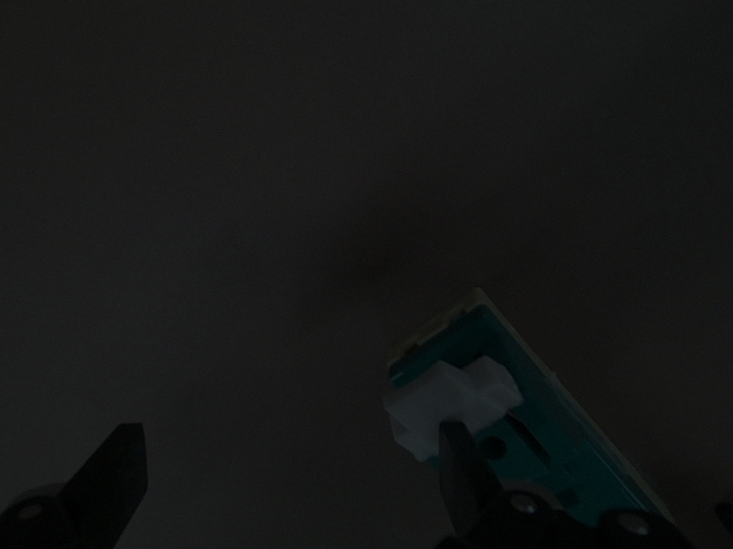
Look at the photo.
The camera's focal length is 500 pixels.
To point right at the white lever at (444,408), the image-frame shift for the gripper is up.
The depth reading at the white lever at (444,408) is 150 millimetres.
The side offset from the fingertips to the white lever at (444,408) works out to 47 millimetres to the right.
